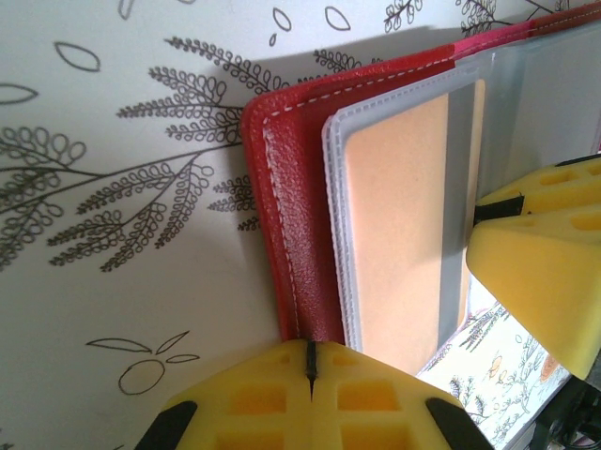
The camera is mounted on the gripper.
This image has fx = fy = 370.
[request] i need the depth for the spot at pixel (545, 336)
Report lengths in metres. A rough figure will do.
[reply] Maybe 0.09 m.
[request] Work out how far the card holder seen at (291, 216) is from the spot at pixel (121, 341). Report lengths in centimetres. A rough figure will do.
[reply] Roughly 4 cm in a straight line.
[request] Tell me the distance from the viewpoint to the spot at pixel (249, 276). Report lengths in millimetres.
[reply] About 80 mm from the camera.
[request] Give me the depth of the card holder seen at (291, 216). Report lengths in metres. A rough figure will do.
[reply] It's 0.07 m away.
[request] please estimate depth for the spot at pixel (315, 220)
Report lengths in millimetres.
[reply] Approximately 77 mm.
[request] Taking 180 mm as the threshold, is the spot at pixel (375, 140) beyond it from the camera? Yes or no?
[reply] No.
